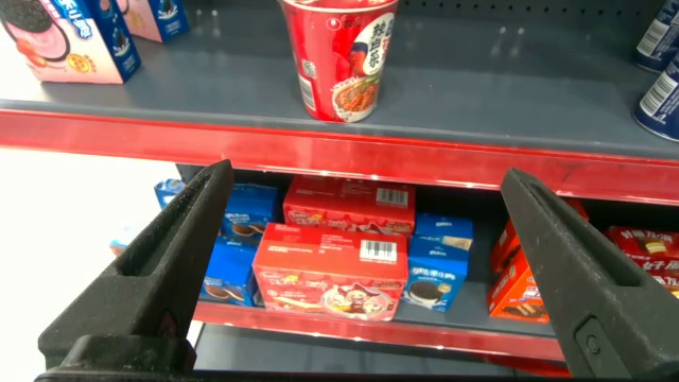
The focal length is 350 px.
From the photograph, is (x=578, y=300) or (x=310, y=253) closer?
(x=578, y=300)

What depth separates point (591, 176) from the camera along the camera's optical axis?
0.282m

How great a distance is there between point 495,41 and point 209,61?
0.358m

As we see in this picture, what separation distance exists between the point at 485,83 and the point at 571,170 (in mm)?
144

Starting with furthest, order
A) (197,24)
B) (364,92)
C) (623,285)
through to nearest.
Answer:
(197,24) > (364,92) > (623,285)

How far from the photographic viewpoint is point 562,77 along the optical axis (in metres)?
0.388

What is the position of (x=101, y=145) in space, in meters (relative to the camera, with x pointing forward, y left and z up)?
(0.346, 0.241, 0.050)

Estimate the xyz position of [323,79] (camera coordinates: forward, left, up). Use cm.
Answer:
(29.4, 1.5, 9.9)

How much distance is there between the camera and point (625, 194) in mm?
285

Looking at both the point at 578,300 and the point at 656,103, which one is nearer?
the point at 578,300

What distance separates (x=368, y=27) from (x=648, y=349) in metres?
0.252

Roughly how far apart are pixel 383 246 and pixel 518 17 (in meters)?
0.389

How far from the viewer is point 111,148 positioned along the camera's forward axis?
1.132ft

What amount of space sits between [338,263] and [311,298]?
0.322 ft

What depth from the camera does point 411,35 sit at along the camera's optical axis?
0.457 meters

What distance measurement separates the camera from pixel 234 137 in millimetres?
329

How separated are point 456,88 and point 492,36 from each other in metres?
0.146

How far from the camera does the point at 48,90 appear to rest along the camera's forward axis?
14.15 inches

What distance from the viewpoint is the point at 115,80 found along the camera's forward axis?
1.201 feet

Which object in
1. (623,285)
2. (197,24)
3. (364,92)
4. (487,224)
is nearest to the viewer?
(623,285)

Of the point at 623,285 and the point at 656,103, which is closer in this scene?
the point at 623,285

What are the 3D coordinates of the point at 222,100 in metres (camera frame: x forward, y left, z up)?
(0.349, 0.119, 0.096)

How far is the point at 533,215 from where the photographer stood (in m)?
0.106
